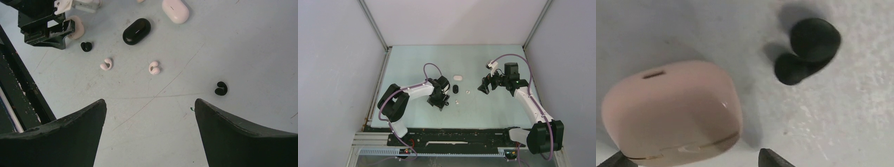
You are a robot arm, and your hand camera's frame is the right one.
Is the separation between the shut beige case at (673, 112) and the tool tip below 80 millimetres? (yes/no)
yes
